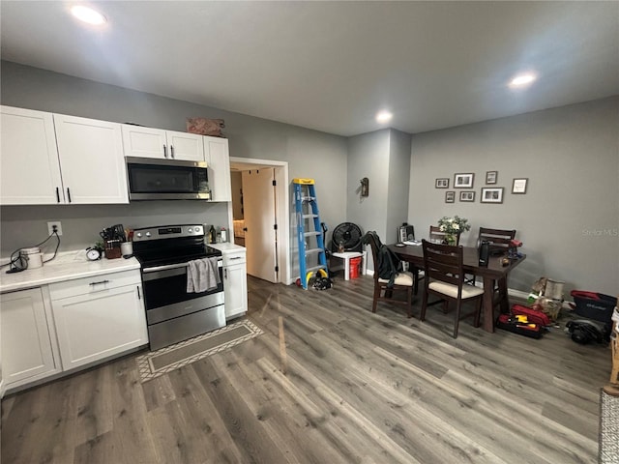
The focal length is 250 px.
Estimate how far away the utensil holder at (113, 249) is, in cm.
249.0
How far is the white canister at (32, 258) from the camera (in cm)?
220.1
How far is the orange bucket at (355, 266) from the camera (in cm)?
469.1
